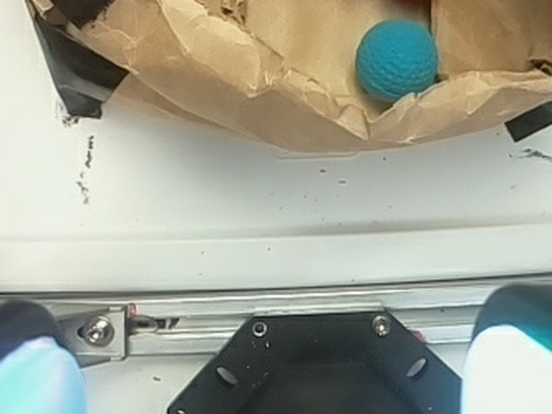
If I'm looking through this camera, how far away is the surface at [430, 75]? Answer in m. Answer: around 0.254 m
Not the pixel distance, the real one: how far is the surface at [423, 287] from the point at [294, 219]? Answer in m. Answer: around 0.074 m
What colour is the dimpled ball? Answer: The ball is blue.
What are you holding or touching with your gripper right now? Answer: Nothing
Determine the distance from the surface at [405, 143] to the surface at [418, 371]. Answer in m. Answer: around 0.151 m
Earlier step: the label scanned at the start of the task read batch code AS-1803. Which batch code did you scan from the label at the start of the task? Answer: AS-1803
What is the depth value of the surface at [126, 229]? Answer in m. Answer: around 0.283 m
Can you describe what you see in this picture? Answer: A textured ball sits in a crumpled brown paper container taped to a white surface, with a metal rail and black gripper parts in the foreground.
